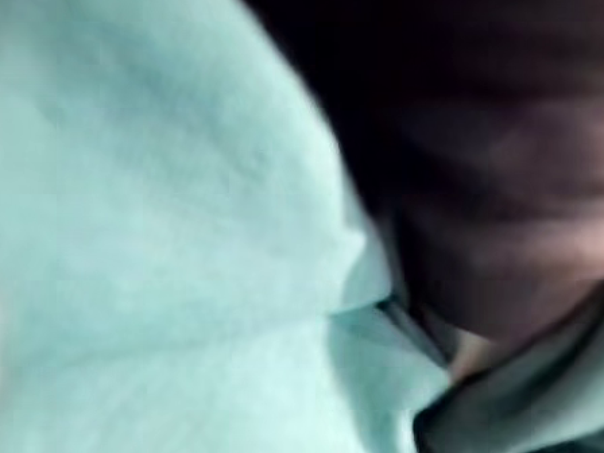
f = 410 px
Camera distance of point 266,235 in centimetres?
6.4

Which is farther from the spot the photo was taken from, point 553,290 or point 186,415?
point 553,290

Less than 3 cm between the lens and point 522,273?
no

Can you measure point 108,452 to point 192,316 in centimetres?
2.0

